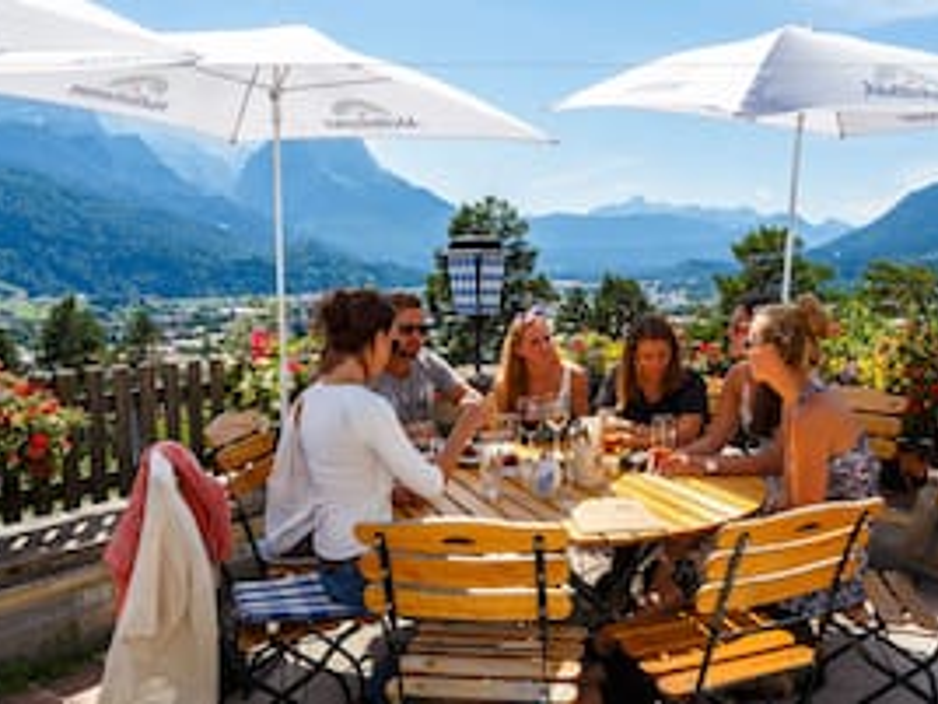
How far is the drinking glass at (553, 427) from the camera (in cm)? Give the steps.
Edges: (561, 397), (553, 451)
Actual size: about 19.0 cm
Apparent size = sqrt((561 - 553)^2 + (451 - 397)^2) = 55 px
Focal length: about 1000 px
Depth = focal length * actual size / apparent size = 1000 * 19.0 / 55 = 345.5 cm
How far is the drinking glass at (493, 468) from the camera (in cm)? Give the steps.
Edges: (494, 442), (488, 501)
Actual size: about 19.6 cm
Apparent size = sqrt((494 - 488)^2 + (501 - 442)^2) = 59 px
Depth = focal length * actual size / apparent size = 1000 * 19.6 / 59 = 332.2 cm
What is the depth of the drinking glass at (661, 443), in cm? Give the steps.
Edges: (662, 414), (658, 471)
Actual size: about 20.7 cm
Apparent size = sqrt((662 - 658)^2 + (471 - 414)^2) = 57 px
Depth = focal length * actual size / apparent size = 1000 * 20.7 / 57 = 363.2 cm
